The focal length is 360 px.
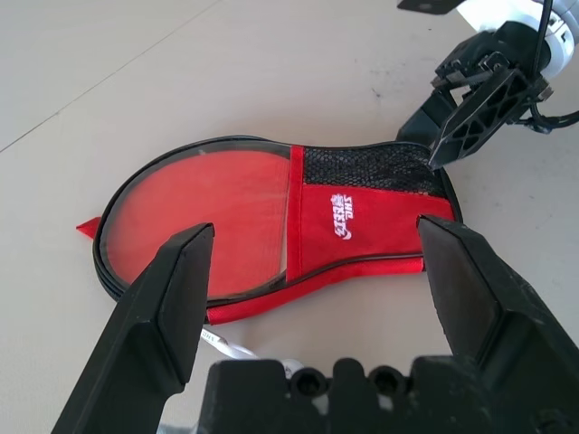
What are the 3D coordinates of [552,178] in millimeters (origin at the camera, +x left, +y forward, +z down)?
(-228, 308, -35)

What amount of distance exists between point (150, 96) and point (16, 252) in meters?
0.240

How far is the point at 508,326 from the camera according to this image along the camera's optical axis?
0.074 m

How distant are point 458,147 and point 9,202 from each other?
0.401 m

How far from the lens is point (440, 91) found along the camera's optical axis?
12.01 inches

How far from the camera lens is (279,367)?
6.4 cm

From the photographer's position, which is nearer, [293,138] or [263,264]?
[263,264]

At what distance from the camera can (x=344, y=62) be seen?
0.459 metres

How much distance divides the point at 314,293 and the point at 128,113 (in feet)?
1.065

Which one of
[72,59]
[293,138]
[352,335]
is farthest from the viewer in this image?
[72,59]

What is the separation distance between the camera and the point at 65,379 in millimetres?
233

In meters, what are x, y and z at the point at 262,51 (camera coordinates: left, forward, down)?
(0.038, 0.499, -0.236)

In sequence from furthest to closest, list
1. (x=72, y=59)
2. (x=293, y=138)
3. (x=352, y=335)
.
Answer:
(x=72, y=59) → (x=293, y=138) → (x=352, y=335)

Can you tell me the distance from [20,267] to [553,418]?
0.355 meters

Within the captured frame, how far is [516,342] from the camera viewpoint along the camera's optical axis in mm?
73

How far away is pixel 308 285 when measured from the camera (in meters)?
0.245

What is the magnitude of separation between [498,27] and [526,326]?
0.864 ft

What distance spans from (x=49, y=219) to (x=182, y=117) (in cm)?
17.6

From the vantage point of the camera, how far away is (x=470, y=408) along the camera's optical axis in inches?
2.18

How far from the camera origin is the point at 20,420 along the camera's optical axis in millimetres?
219

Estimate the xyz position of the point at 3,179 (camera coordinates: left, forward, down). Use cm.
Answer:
(29.7, 36.8, -4.1)
